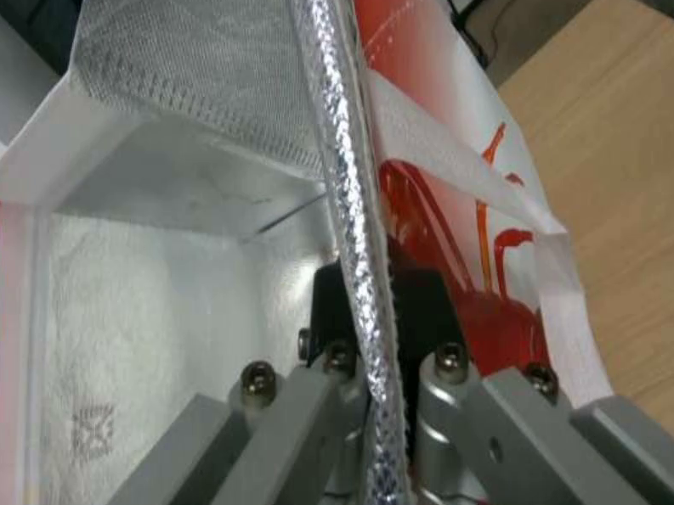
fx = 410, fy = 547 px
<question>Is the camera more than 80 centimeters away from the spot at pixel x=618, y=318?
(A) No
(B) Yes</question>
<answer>A</answer>
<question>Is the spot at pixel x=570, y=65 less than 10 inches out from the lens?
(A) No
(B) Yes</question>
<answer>A</answer>
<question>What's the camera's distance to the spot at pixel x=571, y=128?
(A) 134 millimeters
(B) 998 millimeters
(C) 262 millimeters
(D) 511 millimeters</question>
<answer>D</answer>
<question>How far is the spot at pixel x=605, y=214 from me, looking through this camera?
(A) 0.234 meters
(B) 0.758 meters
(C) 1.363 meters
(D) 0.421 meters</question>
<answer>D</answer>
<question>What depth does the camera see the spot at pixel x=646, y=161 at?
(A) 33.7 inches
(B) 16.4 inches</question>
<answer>B</answer>
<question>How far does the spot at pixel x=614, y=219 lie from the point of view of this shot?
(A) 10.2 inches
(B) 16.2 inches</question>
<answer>B</answer>
